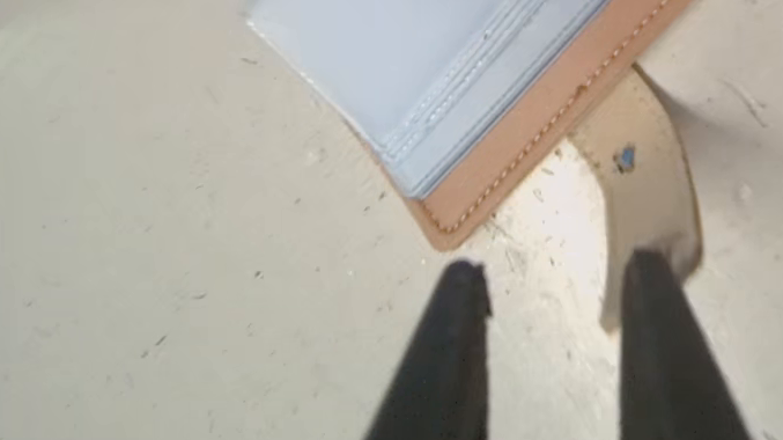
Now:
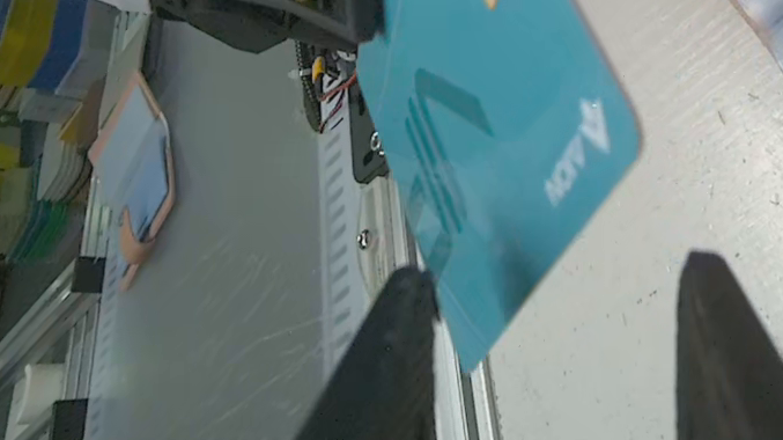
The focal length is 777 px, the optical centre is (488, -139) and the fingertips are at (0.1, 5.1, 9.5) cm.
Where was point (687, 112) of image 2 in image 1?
[166, 94]
